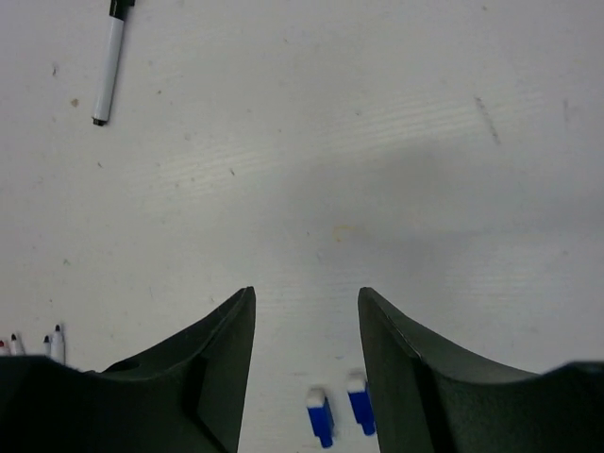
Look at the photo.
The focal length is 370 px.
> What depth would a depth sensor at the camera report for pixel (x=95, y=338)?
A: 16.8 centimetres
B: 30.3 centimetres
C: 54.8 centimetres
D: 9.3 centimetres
B
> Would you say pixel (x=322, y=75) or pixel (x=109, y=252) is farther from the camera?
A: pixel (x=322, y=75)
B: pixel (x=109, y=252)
B
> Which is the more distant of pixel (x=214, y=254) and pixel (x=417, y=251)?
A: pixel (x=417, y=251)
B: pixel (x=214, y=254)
B
